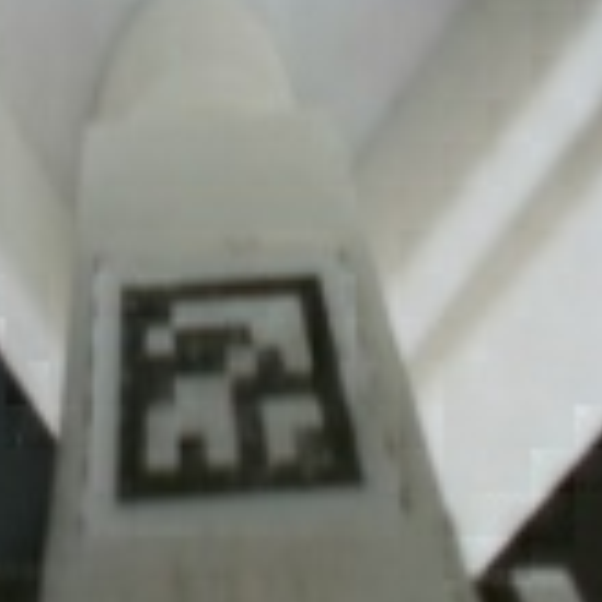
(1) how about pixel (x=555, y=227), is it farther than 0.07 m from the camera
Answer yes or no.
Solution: yes
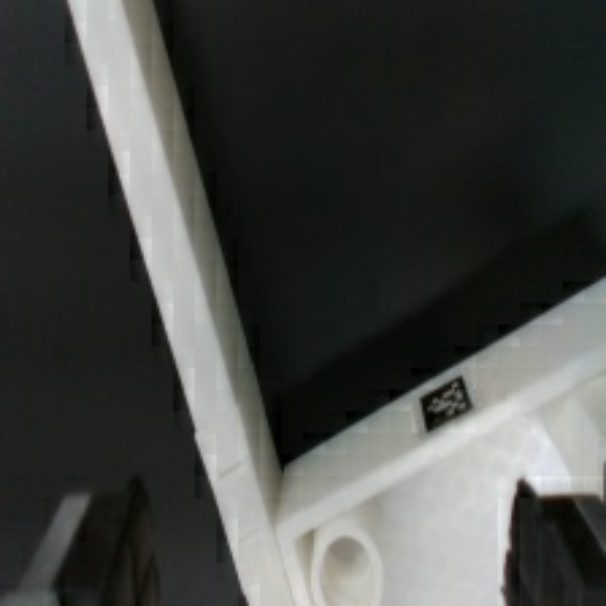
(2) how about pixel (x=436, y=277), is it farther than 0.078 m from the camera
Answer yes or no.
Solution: yes
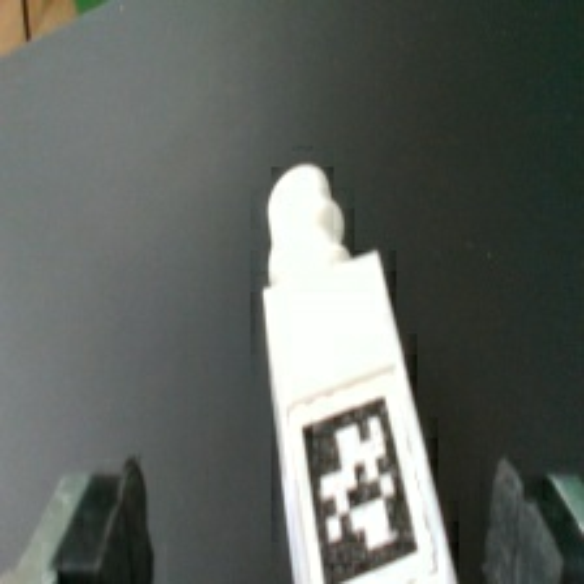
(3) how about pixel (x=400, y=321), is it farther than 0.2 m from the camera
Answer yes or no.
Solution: no
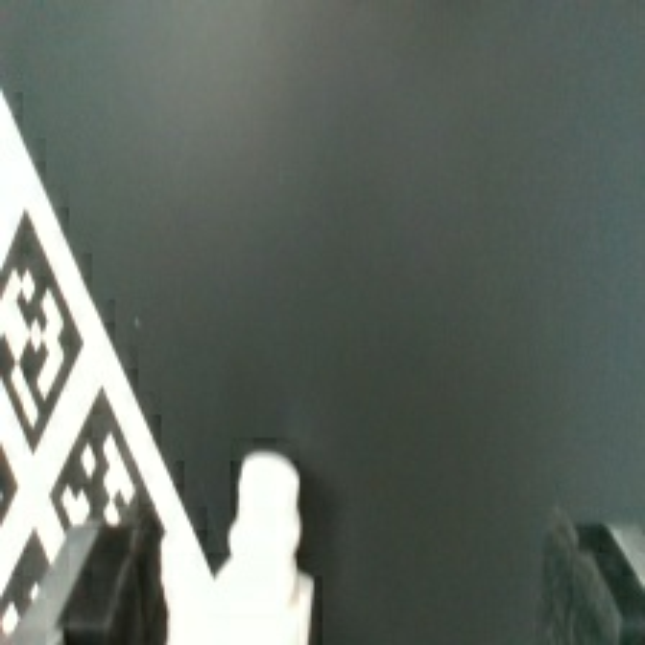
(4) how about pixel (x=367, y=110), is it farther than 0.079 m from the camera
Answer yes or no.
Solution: yes
